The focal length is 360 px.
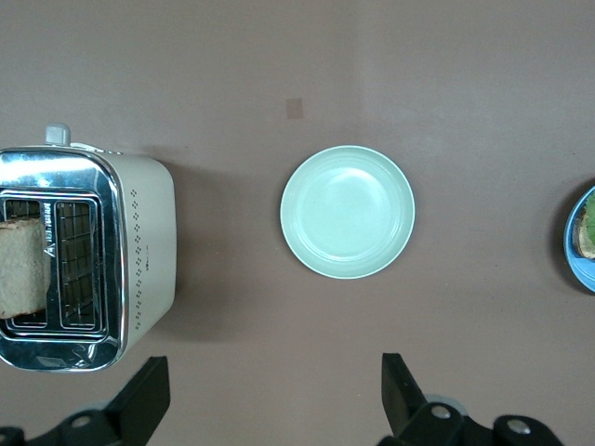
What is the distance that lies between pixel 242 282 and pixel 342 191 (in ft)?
0.69

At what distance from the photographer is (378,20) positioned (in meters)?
0.52

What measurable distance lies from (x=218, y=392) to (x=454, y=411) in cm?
57.1

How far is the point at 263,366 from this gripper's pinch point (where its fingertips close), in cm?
46.0

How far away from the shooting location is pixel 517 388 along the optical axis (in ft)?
1.96

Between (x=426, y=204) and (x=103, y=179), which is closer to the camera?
(x=103, y=179)

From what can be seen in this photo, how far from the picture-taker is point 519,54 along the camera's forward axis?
525 millimetres

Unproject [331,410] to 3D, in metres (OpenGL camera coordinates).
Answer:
(0.052, -0.308, -0.601)

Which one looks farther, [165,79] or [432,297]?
[432,297]

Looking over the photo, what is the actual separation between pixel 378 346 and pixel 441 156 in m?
0.32

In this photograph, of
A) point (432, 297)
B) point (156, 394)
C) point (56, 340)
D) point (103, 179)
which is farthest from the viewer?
point (432, 297)

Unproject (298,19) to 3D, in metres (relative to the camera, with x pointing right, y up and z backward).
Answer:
(-0.002, 0.300, -0.518)

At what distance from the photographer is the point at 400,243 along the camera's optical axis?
545 millimetres

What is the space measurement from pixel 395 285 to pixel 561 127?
0.34 m

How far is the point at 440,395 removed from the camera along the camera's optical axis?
0.60 metres

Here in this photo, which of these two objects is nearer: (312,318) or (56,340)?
(56,340)

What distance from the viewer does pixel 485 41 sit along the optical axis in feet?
1.72

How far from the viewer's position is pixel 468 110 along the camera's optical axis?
0.54m

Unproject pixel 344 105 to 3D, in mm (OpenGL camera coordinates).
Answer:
(65, 181, -534)

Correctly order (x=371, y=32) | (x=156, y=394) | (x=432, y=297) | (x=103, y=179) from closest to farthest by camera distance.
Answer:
(x=156, y=394), (x=103, y=179), (x=371, y=32), (x=432, y=297)

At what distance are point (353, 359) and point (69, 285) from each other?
42.2 cm

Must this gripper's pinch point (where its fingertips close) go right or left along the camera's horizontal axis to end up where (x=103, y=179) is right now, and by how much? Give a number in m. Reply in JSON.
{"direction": "left", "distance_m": 0.192}

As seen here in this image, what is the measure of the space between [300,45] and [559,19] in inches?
14.81

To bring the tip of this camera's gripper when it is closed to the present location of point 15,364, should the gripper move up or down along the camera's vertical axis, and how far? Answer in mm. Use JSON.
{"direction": "down", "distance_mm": 91}

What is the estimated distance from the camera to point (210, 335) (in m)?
0.58

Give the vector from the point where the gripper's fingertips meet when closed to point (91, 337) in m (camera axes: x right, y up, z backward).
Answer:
(-0.220, -0.060, -0.229)

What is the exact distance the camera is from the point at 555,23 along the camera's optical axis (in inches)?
20.46
